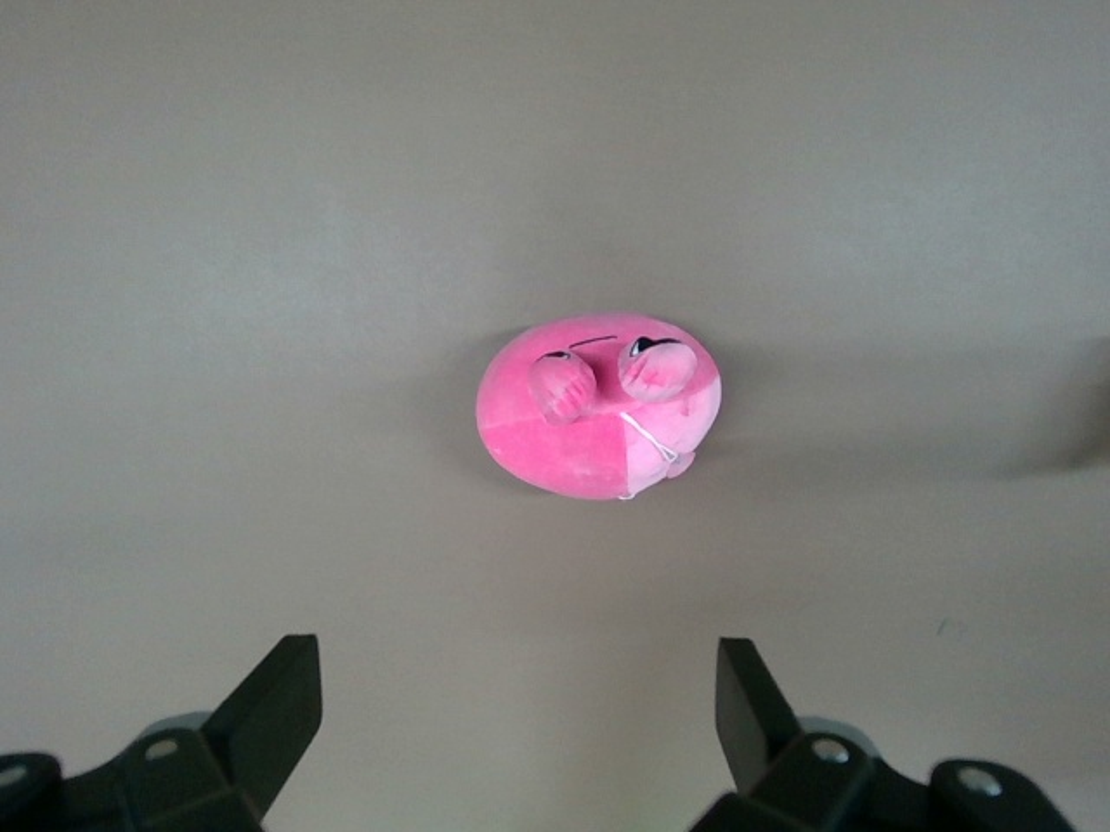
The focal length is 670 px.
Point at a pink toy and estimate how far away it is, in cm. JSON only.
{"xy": [599, 406], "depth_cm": 46.3}
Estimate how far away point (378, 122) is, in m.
0.566
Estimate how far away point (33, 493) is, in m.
0.614
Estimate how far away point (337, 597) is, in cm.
63.5
